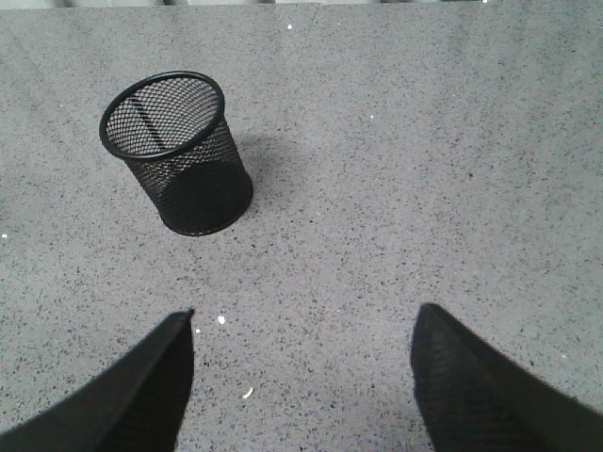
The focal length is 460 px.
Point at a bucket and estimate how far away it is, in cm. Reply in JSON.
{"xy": [179, 155], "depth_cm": 30.3}
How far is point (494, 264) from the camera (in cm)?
32.1
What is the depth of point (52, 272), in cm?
37.5
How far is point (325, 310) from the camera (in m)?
0.319
